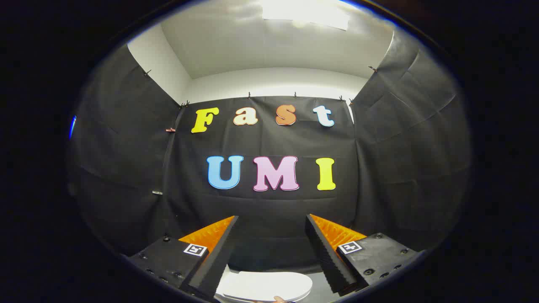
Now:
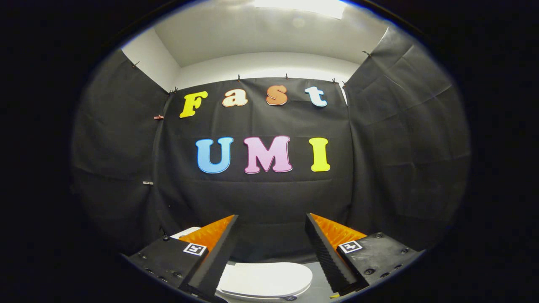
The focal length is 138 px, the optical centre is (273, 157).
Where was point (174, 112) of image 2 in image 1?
[186, 127]
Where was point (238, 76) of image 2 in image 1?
[248, 94]
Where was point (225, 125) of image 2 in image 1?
[236, 143]
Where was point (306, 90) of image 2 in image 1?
[314, 109]
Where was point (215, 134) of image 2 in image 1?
[226, 152]
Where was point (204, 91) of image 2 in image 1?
[216, 107]
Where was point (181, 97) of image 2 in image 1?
[193, 111]
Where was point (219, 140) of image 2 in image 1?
[229, 158]
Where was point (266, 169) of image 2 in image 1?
[274, 187]
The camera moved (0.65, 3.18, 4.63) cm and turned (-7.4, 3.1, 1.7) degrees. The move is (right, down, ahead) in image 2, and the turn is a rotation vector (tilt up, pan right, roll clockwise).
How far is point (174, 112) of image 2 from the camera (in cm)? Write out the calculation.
Match in image 1: (186, 127)
Lens distortion: too large to triangulate
Depth ≈ 110.6 cm
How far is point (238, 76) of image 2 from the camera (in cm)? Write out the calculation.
Match in image 1: (248, 94)
Lens distortion: too large to triangulate
Depth ≈ 138.8 cm
